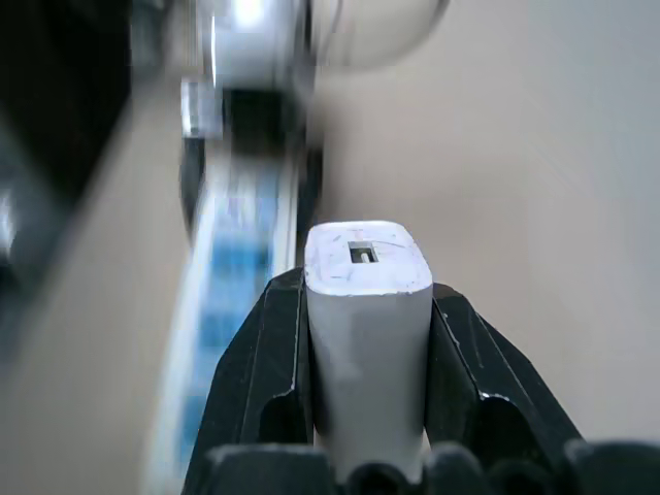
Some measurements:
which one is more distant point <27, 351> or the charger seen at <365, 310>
point <27, 351>

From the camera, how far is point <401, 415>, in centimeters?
7.5

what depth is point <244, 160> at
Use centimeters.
23.8

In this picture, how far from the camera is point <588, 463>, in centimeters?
4.9

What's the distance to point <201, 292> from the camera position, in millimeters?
198

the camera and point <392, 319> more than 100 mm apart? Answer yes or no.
no

